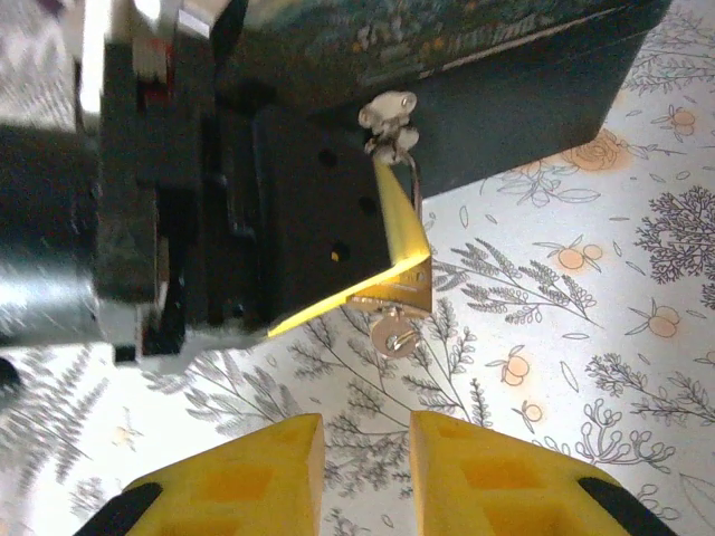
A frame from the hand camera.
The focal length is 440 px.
With respect to the gripper tips, the lateral displacement of the key located at (390, 333) is 1 centimeter to the right.
Aligning the TCP with the small brassy padlock located at (404, 288) requires a shift to the right.
The remaining forward travel before the fingers are even with the small brassy padlock located at (404, 288) is 6 centimeters.
